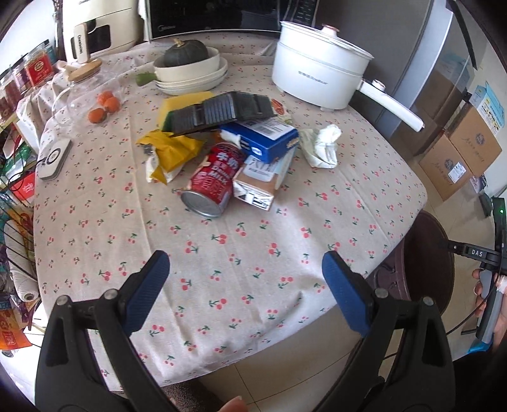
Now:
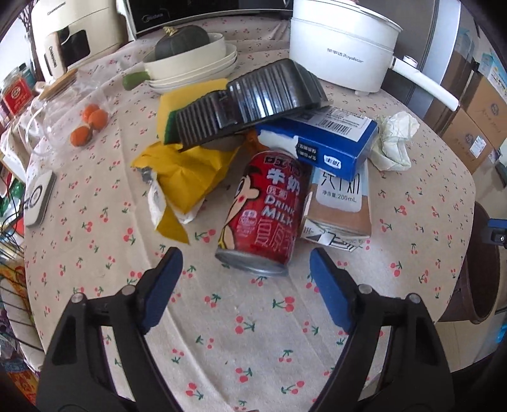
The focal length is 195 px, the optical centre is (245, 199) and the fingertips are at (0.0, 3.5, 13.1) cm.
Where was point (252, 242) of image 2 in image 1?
[199, 186]
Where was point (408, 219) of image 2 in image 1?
[327, 203]
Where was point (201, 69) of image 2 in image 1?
[196, 79]
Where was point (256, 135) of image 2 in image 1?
[219, 132]
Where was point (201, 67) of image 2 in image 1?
[196, 78]
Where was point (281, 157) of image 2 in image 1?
[229, 147]
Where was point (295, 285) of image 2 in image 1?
[228, 228]
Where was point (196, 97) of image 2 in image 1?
[185, 105]
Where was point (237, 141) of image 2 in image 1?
[207, 134]
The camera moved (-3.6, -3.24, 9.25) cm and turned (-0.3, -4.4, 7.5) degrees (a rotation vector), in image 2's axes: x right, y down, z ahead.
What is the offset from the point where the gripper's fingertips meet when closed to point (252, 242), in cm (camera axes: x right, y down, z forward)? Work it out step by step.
In image 1: (199, 186)
Lens distortion: small
With the camera's turn undone = (199, 186) rotated by (0.3, 4.4, -7.5) degrees = (213, 190)
Parallax in y = 190 - 242 = -52 px
Pixels from centre = 190 - 199 = -9 px
Depth = (focal length · move down - pixels from centre · move ahead) / parallax = (195 · (-3.24) - (-9) · 9.25) / (-52) = (-631.8 - (-83.25)) / (-52) = -548.55 / (-52) = 10.5 cm
Right of the camera = (x - centre x) · depth / focal length = (252 - 245) · 10.5 / 195 = 0.4 cm
Down from the camera = (y - centre y) · depth / focal length = (242 - 199) · 10.5 / 195 = 2.3 cm
From the fingertips = (right, down, depth) - fingertips = (0.4, 2.3, 10.5) - (0.0, 3.5, 13.1) = (0.4, -1.2, -2.6) cm
Would closing now pinch that exact spot? maybe
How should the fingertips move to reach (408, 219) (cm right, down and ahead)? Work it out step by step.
In image 1: (327, 203)
Lens distortion: too large to triangulate
Depth by eye ≈ 14.6 cm
Right of the camera ≈ 16.6 cm
Down from the camera ≈ 2.0 cm
From the fingertips = (right, down, depth) - fingertips = (16.6, 2.0, 14.6) - (0.0, 3.5, 13.1) = (16.6, -1.5, 1.5) cm
Would closing now pinch that exact spot? no
